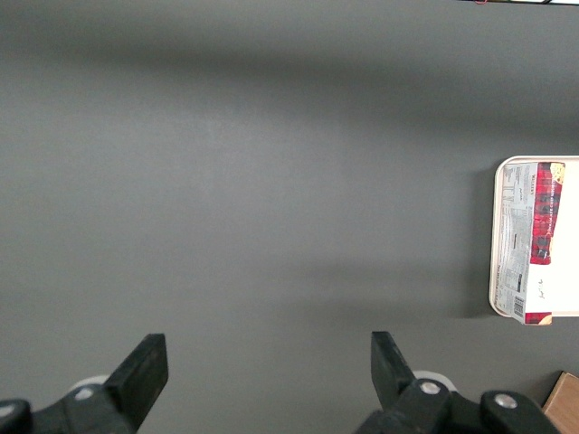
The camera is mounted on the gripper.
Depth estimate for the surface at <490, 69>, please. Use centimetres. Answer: 55.3
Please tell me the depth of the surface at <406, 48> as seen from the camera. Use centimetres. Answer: 54.5
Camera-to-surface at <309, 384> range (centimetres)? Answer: 60.9
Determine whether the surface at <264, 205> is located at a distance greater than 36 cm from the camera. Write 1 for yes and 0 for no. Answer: 1
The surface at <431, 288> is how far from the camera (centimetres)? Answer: 59.1
